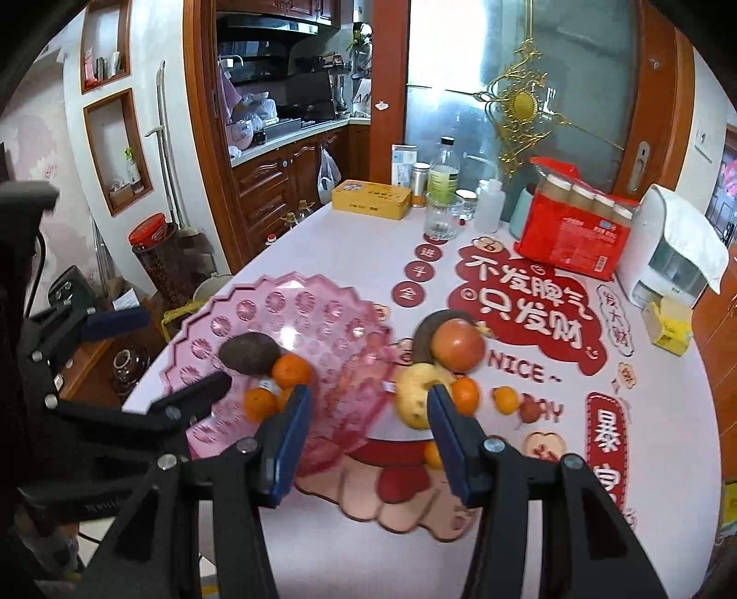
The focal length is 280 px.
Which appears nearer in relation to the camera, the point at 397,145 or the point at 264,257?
the point at 264,257

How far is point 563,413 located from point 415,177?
1.999 ft

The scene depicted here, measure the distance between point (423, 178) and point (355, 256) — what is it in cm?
29.9

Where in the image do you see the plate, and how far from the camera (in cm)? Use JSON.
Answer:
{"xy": [285, 303], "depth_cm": 38.2}

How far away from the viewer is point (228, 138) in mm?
1017

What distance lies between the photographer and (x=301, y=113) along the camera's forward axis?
5.179 feet

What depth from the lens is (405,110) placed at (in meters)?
0.60

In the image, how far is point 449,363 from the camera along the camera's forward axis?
332 mm

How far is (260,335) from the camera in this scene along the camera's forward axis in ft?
1.09

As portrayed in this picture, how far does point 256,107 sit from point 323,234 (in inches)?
52.09

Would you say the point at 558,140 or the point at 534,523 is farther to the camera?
the point at 558,140

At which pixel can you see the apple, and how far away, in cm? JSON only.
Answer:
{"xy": [458, 346], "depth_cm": 32.5}

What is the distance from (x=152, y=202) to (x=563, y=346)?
1715mm

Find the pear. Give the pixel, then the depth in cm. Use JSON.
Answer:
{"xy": [417, 391], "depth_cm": 27.7}

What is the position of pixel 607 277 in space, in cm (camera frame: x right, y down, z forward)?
(58.4, -9.9, 50.4)

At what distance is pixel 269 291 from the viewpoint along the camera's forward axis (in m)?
0.38

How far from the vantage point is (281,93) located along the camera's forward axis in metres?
1.65

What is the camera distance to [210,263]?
134.6 cm

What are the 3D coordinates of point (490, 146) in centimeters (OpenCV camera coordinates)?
(31.9, -44.8, 59.2)

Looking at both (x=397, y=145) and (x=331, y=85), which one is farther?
(x=331, y=85)
